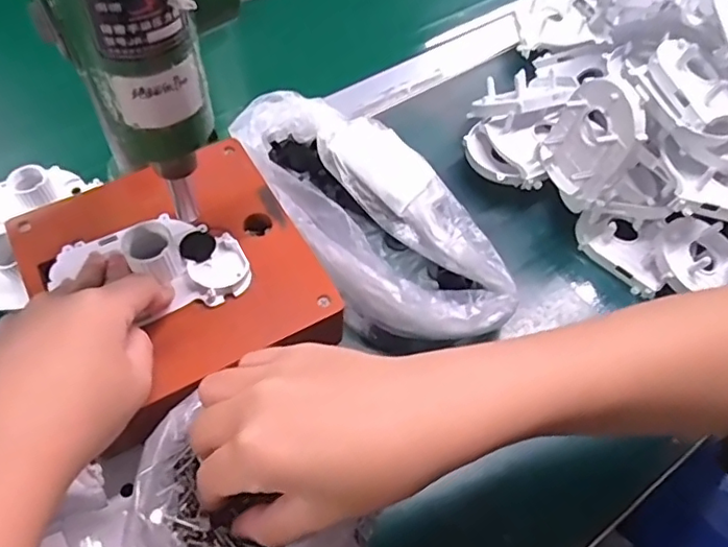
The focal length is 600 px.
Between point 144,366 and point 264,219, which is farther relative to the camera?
point 264,219

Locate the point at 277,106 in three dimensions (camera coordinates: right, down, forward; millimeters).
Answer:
(-65, -126, 456)

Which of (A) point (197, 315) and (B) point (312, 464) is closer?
(B) point (312, 464)

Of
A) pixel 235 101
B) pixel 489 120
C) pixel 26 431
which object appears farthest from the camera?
pixel 235 101

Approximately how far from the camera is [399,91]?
0.539 meters

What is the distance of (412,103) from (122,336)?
0.365m

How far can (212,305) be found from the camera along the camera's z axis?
33.6cm

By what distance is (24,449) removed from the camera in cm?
22.0

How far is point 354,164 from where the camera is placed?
17.71 inches

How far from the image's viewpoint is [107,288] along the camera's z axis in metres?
0.268

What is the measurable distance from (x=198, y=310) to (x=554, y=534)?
0.777ft

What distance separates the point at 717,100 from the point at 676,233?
0.092m

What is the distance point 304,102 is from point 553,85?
20.2 cm

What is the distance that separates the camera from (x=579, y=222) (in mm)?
462

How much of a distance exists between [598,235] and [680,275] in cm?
6.3

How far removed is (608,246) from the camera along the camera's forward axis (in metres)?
0.448

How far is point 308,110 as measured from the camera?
46.5 cm

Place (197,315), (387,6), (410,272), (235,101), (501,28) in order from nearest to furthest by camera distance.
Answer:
(197,315) → (410,272) → (501,28) → (235,101) → (387,6)

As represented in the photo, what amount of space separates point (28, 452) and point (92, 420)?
3.0 cm

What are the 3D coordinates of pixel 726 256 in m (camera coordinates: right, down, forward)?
(0.263, -0.012, 0.437)

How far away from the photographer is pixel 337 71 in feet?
7.197

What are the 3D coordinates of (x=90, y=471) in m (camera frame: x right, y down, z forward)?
(-0.138, 0.099, 0.303)
